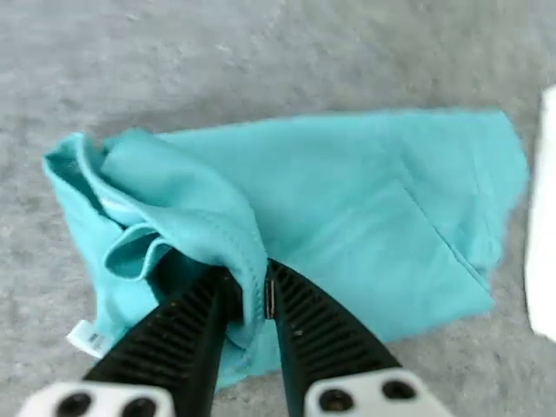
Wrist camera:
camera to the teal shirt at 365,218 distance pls 20.4 cm.
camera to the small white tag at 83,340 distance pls 21.0 cm.
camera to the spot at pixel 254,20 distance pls 20.3 cm.
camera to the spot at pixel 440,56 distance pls 21.6 cm.
